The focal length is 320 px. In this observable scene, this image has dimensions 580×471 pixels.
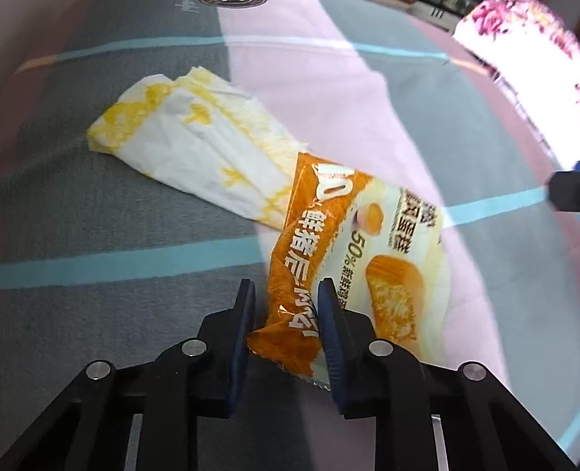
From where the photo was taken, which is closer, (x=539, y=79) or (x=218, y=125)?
(x=218, y=125)

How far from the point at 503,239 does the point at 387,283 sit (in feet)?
0.43

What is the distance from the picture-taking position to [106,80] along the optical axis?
0.18m

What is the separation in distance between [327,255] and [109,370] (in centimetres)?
9.9

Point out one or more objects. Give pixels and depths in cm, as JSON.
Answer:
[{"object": "orange snack wrapper", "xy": [360, 258], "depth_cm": 14.2}]

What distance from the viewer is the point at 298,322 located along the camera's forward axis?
0.388 feet

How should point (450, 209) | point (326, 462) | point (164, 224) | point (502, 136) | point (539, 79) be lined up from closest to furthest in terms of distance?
point (326, 462) → point (164, 224) → point (450, 209) → point (502, 136) → point (539, 79)

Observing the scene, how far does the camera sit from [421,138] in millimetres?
229

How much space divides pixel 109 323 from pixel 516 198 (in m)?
0.31

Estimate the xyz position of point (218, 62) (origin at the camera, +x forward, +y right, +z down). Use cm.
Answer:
(21.8, -5.7, -13.6)

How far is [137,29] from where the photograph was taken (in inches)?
8.79

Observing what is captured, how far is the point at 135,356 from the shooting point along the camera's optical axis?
0.12 metres

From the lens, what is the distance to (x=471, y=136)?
0.817 ft

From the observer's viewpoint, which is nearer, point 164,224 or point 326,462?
point 326,462

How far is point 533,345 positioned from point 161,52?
0.37 meters

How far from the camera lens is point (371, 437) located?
0.12 meters

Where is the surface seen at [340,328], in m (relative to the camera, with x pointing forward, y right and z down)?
(0.091, 0.015, 0.028)

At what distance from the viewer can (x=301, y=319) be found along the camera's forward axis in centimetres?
11.9
